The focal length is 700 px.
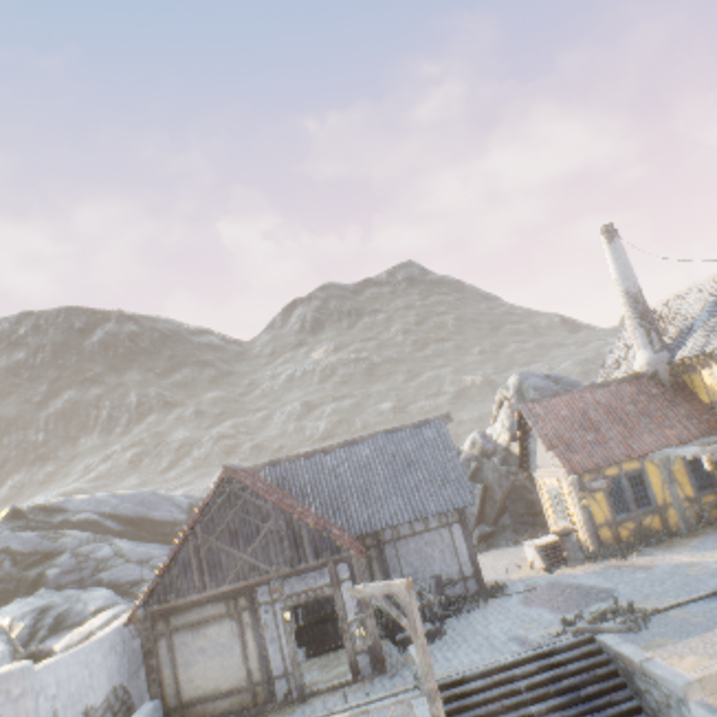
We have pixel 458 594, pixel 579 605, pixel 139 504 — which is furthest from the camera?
pixel 139 504

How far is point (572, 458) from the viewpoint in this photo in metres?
26.4

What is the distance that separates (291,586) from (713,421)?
17192 millimetres

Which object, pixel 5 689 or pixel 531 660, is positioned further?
pixel 531 660

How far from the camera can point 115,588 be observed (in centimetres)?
3313

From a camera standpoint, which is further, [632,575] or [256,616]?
[632,575]

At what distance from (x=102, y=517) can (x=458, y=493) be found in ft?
70.3

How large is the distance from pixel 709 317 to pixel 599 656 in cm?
1510

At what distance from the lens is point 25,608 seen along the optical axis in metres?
29.1

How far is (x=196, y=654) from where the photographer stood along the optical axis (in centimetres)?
1925

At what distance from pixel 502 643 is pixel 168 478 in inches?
2689

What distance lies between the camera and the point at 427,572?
25162 millimetres

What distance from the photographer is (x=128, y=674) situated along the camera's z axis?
18.7m

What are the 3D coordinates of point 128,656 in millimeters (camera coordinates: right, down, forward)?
(-5702, 7218, 18855)

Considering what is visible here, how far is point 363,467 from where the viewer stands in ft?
86.1

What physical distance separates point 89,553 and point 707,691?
28532mm

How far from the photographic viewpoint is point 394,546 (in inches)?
991

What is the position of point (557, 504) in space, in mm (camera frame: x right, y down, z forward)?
(7715, 5422, 28247)

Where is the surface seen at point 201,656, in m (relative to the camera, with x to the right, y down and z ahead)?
(-3.98, 7.38, 19.26)

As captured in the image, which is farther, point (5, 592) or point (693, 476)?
point (5, 592)

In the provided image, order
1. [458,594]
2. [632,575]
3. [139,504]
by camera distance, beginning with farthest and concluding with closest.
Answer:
[139,504] > [458,594] > [632,575]

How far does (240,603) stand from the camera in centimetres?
1950

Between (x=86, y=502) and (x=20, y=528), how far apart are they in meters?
3.41
